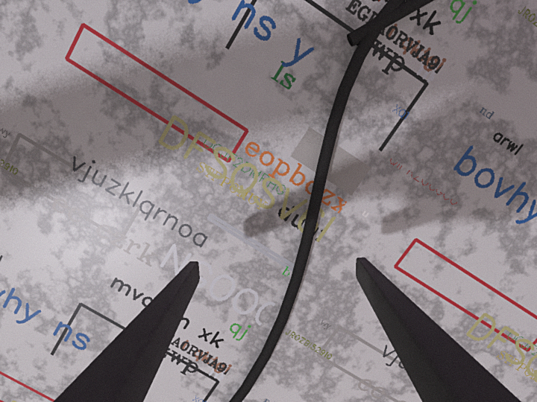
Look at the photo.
(1) What distance is the spot at pixel 532,393 from the robot's fingertips?
Solution: ~197 mm
(2) How far off is the spot at pixel 304,314 from whoever took this picture?
Solution: ~211 mm
(3) Tell me the up/down offset of the spot at pixel 304,314 relative to the end effector's line of sight in the wrist image.
Solution: down 47 mm
(4) how far forward along the gripper's pointing direction is the spot at pixel 195,113 relative to the finger tips
Solution: ~39 mm
(5) Do I correct left or right to get aligned with the spot at pixel 304,314?
Solution: right
(6) Report the horizontal and vertical correction that brings the gripper in line with the spot at pixel 195,113.
Solution: left 45 mm, up 75 mm
